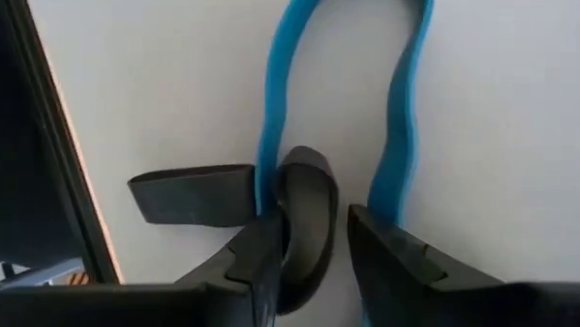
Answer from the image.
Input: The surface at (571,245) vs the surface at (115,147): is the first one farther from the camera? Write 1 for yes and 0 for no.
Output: 0
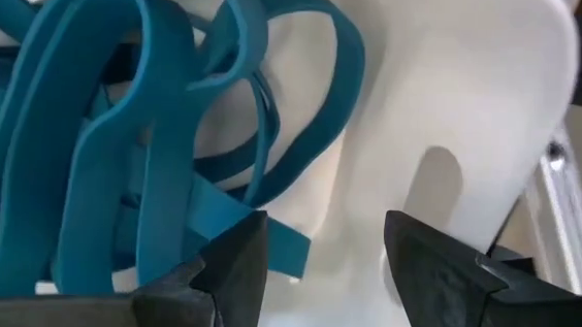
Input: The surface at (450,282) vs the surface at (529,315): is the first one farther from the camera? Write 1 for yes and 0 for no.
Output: 1
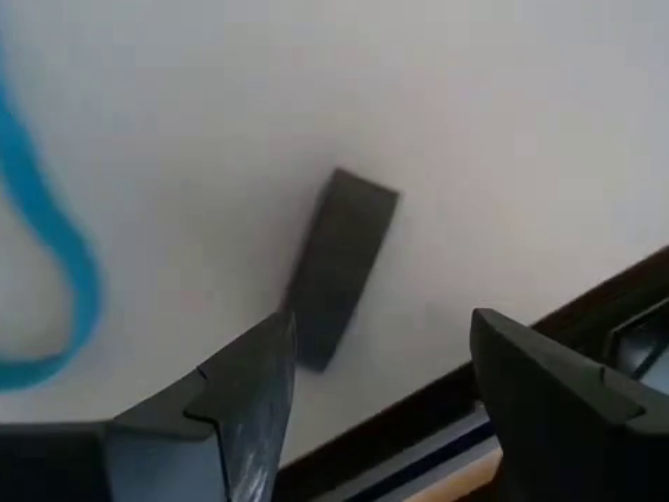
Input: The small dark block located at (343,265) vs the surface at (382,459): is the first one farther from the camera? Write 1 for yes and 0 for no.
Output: 0
